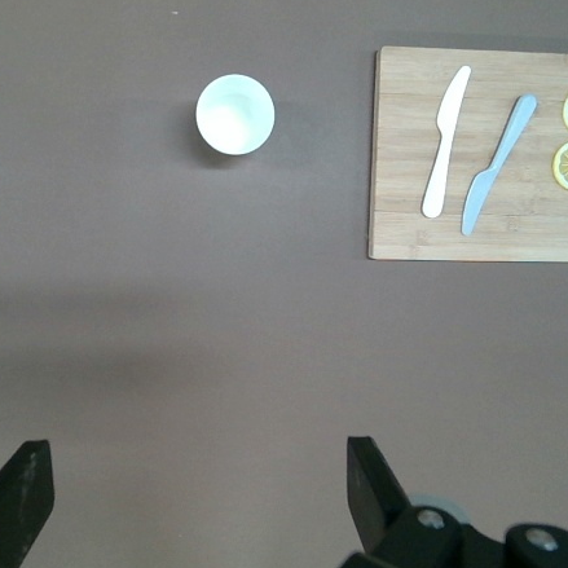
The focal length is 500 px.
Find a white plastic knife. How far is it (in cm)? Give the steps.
Location: (452, 101)
Edges: (428, 216), (458, 70)
Size in the image = √((458 - 428)² + (216 - 70)²) = 149 px
Actual size ≈ 16.4 cm
Depth = focal length · actual size / size in the image = 500 · 16.4 / 149 = 55.0 cm
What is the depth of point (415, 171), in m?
0.562
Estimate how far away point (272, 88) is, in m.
0.559
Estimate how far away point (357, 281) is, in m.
0.584
